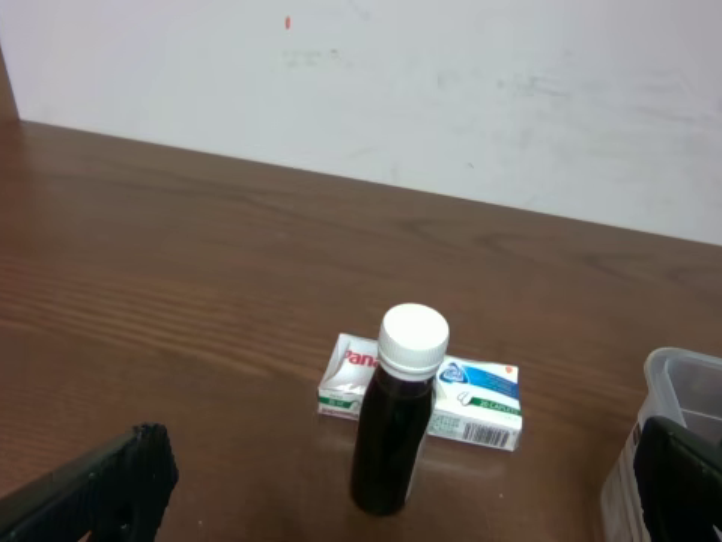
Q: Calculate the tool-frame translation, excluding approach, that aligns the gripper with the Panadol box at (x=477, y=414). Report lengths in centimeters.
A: Right by 5.0 centimeters and down by 12.5 centimeters.
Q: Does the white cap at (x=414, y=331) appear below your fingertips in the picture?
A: Nope.
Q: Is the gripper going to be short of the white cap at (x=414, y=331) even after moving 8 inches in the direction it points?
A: Nope.
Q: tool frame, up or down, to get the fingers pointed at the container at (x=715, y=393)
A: Down.
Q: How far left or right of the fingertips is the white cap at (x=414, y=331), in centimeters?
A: Right by 1.0 centimeters.
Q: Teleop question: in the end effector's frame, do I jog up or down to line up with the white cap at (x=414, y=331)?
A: Down.
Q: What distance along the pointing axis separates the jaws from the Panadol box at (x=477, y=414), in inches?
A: 5.7 inches.
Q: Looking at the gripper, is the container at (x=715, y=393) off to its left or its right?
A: Right.
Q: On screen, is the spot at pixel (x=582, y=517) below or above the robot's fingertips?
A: Below.
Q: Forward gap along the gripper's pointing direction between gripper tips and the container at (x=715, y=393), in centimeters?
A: 12.4 centimeters.
